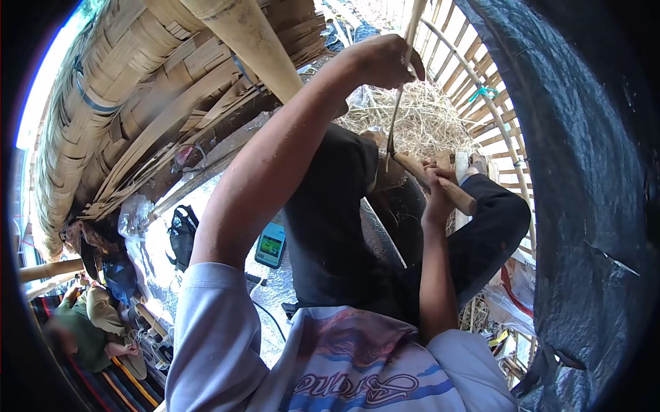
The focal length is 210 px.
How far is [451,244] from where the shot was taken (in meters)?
0.410

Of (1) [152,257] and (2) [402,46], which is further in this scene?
(1) [152,257]

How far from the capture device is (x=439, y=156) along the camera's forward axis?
0.859 meters

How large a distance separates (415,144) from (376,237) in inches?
27.11

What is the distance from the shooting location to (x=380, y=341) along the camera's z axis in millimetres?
281

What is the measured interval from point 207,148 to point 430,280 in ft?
2.444

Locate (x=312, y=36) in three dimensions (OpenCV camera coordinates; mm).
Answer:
(-62, -412, 403)

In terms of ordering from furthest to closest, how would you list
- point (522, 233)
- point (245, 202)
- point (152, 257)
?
point (152, 257)
point (522, 233)
point (245, 202)

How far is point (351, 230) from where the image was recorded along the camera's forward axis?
26.2 cm

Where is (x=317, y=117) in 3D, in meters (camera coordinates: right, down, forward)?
(-0.019, -0.076, 0.178)

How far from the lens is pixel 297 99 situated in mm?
170

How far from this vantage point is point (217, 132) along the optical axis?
60.1 centimetres

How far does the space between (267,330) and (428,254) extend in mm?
568

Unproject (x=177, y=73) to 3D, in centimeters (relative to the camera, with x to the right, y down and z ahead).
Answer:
(-40.1, -32.5, 33.6)

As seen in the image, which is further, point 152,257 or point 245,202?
point 152,257

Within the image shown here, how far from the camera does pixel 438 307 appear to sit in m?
0.335

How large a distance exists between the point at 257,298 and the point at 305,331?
36.5 cm

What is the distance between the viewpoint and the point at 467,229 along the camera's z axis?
0.413 meters

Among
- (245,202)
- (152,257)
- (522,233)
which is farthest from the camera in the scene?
(152,257)

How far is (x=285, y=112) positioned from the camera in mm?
171

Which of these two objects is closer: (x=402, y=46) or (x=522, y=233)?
(x=402, y=46)

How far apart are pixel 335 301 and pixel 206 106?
1.843 ft

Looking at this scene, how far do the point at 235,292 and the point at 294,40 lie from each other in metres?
0.525
